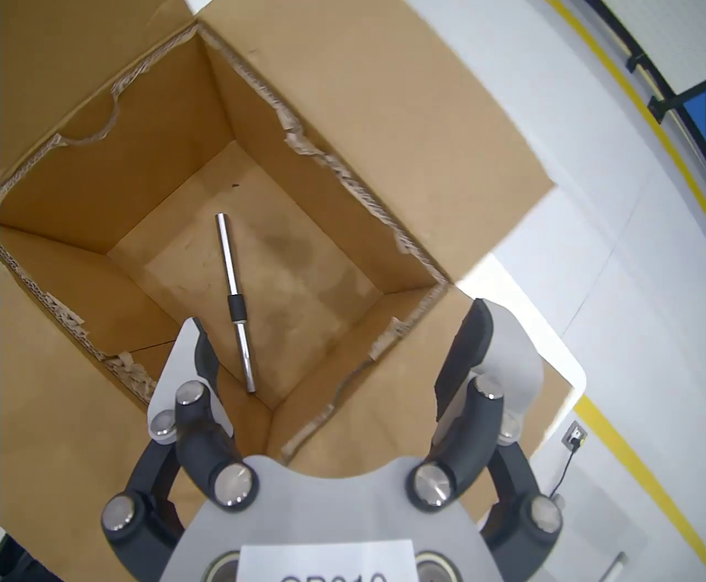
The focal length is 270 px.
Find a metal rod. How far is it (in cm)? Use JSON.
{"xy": [236, 303], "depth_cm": 32.3}
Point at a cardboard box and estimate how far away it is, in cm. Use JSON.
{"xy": [364, 170], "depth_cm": 20.9}
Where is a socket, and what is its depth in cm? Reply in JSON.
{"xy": [577, 431], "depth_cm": 114.2}
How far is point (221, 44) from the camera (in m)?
0.195
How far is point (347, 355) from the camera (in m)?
0.285
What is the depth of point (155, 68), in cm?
19.4
